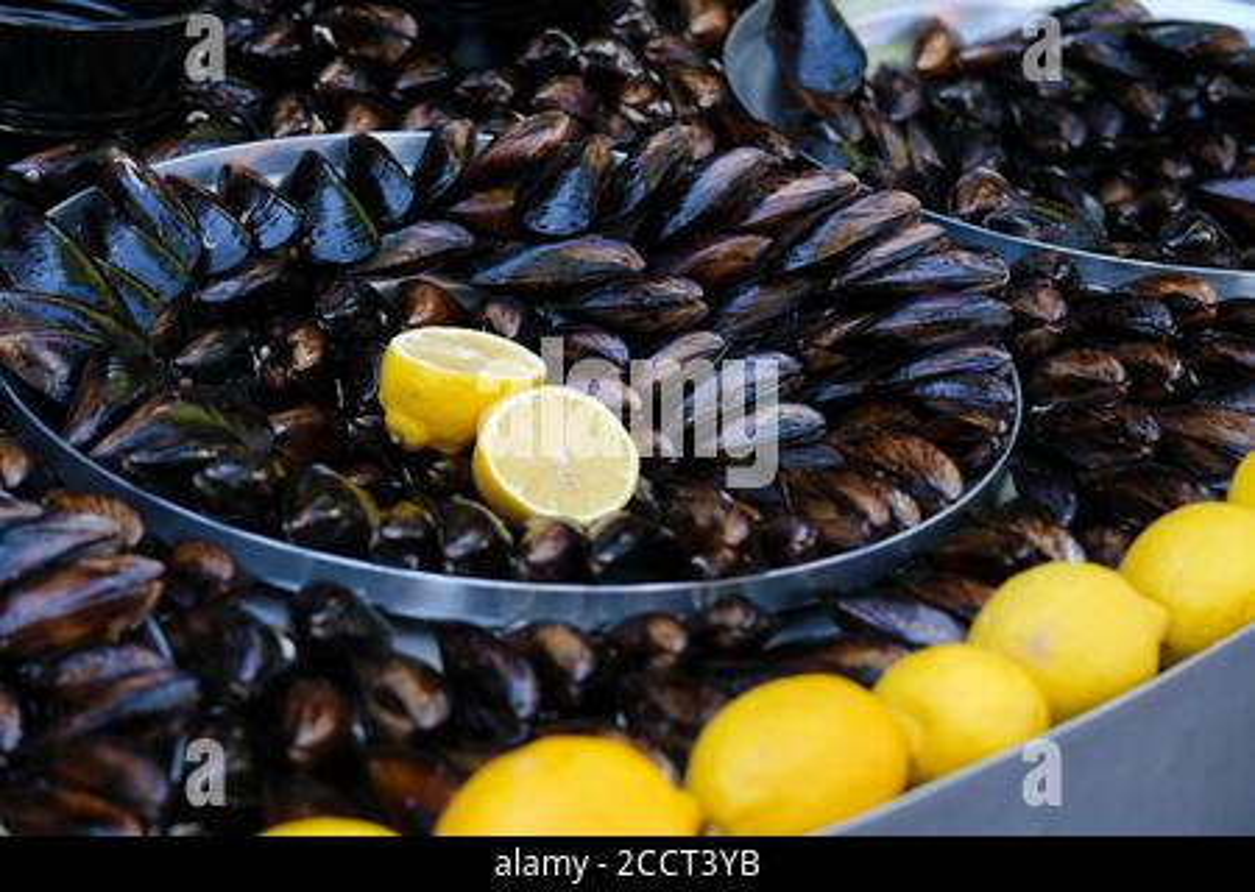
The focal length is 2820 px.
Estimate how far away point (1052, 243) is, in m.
1.257
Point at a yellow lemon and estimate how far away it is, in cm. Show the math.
Pixel: (570, 795)
Opposite edges: (453, 798), (687, 795)
Size in pixels = √((687 - 453)² + (798 - 795)²) = 234 px
Real size ≈ 7.2 cm
Depth = focal length · real size / size in pixels = 2820 · 7.2 / 234 = 86.8 cm
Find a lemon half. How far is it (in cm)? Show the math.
Pixel: (450, 383)
Opposite edges: (383, 408), (531, 352)
Size in pixels = √((531 - 383)² + (408 - 352)²) = 158 px
Real size ≈ 5.9 cm
Depth = focal length · real size / size in pixels = 2820 · 5.9 / 158 = 105.3 cm
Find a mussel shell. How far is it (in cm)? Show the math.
Pixel: (561, 266)
Opposite edges: (472, 277), (640, 257)
Size in pixels = √((640 - 472)² + (277 - 257)²) = 169 px
Real size ≈ 6.7 cm
Depth = focal length · real size / size in pixels = 2820 · 6.7 / 169 = 111.8 cm
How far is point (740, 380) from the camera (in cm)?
109.1
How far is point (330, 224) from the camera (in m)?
1.133
